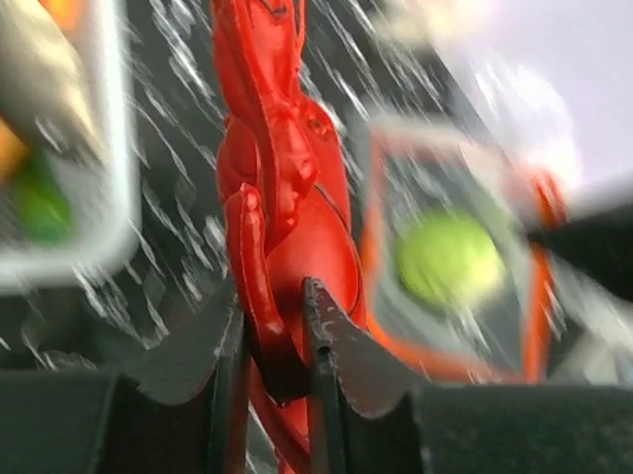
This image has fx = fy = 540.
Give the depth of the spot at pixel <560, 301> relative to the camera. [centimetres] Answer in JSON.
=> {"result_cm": 67.9}
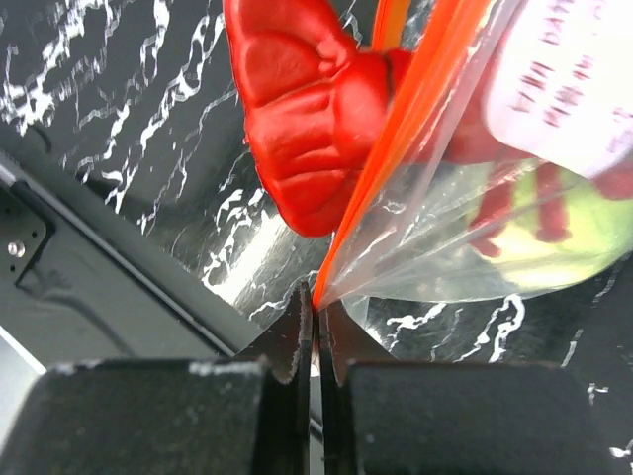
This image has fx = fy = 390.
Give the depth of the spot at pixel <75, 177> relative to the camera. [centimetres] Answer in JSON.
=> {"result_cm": 37.1}
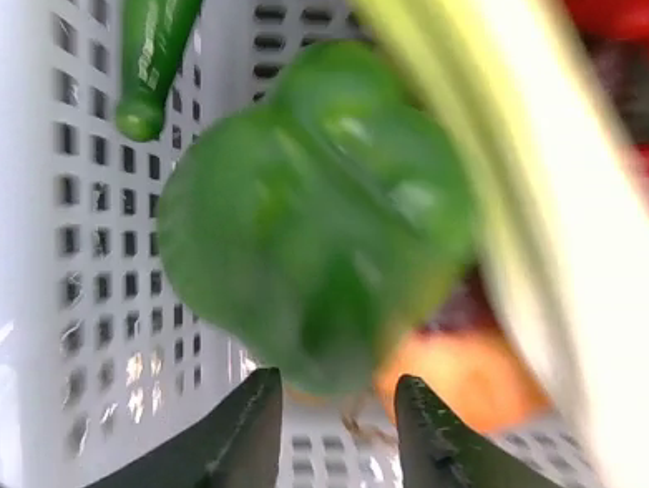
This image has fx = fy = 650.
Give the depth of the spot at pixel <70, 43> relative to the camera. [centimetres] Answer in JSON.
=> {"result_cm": 14.3}
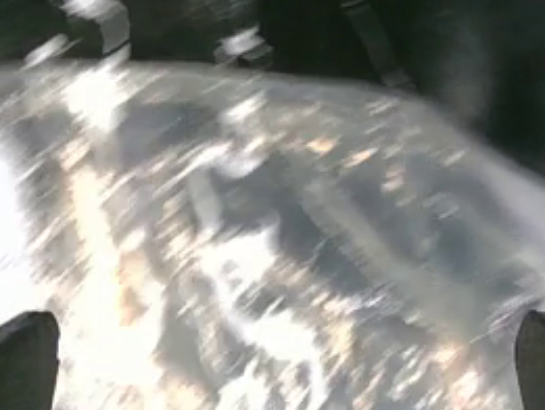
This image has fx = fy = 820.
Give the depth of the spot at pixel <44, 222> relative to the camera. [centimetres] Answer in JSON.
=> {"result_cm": 24.6}
